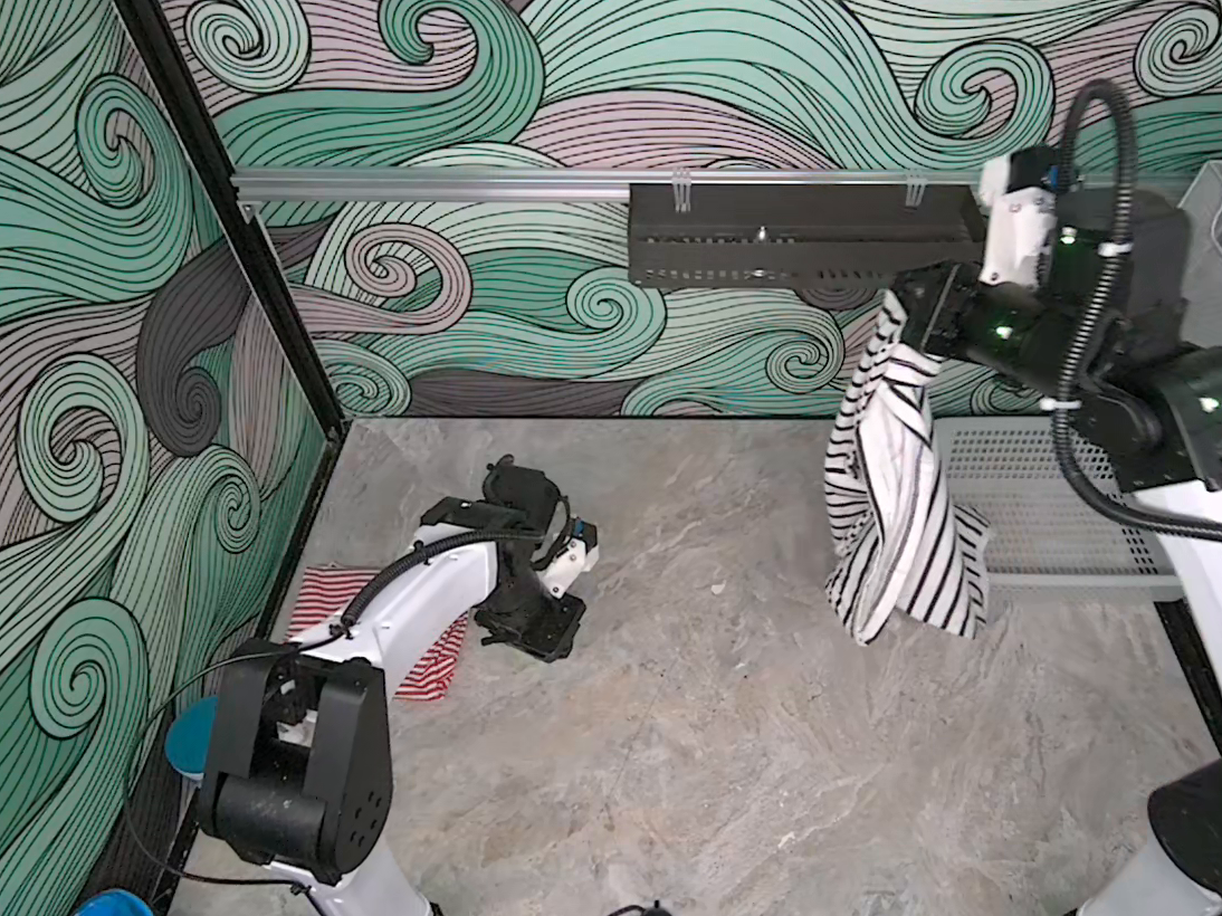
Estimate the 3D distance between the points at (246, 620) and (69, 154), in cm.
56.2
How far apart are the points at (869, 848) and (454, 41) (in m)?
0.954
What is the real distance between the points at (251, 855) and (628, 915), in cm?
41.7
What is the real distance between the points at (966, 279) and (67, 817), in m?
0.896
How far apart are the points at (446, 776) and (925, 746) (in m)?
0.534
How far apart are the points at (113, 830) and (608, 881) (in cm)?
48.9
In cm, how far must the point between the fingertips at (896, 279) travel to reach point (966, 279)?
10.6
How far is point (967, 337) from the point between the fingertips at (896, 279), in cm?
11.6
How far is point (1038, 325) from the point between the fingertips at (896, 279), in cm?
16.0
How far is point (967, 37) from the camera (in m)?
0.856
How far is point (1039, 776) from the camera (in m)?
0.885
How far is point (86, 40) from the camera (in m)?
0.770
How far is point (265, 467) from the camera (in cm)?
109.3
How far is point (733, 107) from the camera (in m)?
0.914
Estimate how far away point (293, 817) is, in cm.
46.4
